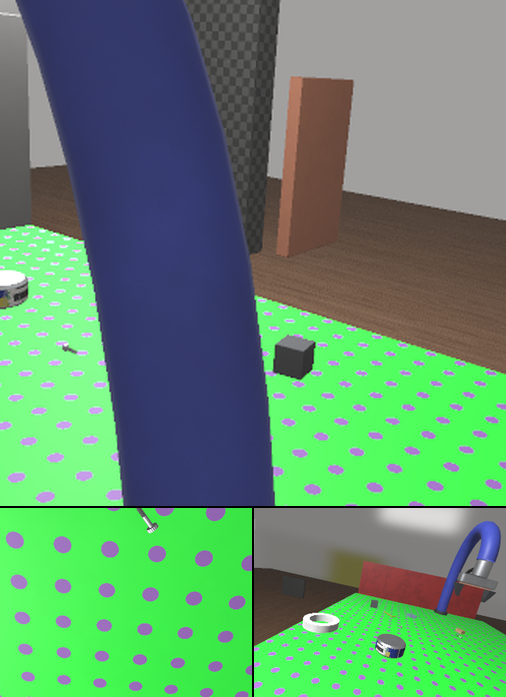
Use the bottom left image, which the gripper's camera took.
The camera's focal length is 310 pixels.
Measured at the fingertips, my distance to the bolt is 0.17m.
